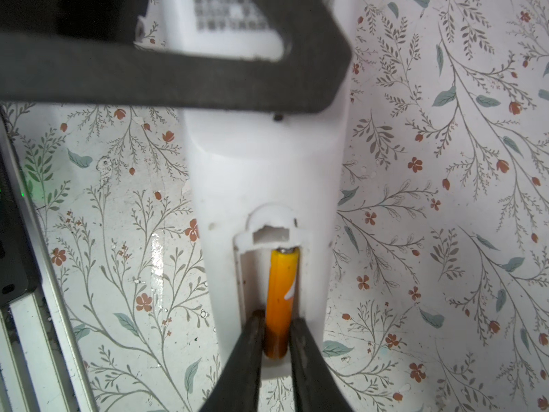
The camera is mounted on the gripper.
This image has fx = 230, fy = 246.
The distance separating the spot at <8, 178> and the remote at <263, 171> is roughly 310 millimetres.
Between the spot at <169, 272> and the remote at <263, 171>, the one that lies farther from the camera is the spot at <169, 272>.
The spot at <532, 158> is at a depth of 267 millimetres.
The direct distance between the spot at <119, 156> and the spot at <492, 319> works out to 418 millimetres.
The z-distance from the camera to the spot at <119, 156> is 240 millimetres.
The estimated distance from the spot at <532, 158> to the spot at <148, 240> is 438 millimetres.
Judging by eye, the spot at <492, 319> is 239 millimetres from the camera.
